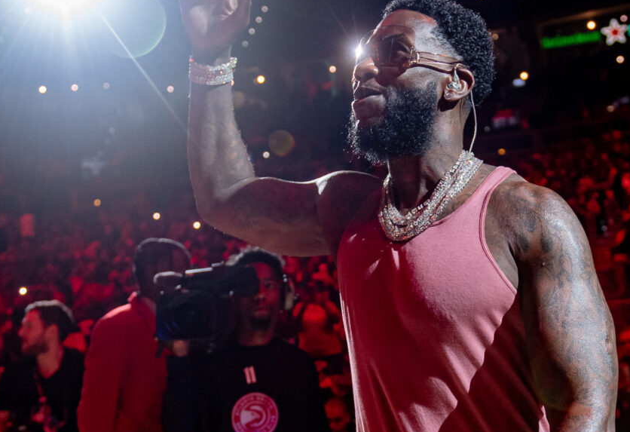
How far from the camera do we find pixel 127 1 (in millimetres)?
10538

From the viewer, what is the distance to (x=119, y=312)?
11.2 ft

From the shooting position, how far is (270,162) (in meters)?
12.4

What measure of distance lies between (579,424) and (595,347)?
0.49 feet

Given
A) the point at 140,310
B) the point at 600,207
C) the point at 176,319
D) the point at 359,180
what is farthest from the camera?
the point at 600,207

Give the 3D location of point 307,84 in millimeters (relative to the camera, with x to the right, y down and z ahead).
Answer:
(-146, -2799, 13883)

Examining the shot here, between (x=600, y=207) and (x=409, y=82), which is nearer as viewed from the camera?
(x=409, y=82)

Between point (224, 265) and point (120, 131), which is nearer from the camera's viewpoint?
point (224, 265)

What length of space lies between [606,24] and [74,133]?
15.6 metres

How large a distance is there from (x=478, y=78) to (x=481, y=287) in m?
0.69

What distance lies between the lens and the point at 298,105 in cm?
1316

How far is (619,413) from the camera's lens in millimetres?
3828

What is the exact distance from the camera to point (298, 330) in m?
5.28

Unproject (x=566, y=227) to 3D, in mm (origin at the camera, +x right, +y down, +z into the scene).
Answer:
(499, 23, 1268)

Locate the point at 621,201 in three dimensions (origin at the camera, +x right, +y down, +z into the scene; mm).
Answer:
(4601, -214, 9537)

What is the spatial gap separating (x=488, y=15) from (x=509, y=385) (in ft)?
56.4

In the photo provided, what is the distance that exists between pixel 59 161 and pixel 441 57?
12977 millimetres

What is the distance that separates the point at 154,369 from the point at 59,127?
11581 mm

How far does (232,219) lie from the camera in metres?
1.85

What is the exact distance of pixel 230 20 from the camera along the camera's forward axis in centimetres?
185

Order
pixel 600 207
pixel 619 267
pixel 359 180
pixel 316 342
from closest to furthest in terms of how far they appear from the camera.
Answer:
pixel 359 180 < pixel 316 342 < pixel 619 267 < pixel 600 207

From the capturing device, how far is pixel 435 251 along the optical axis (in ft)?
4.53
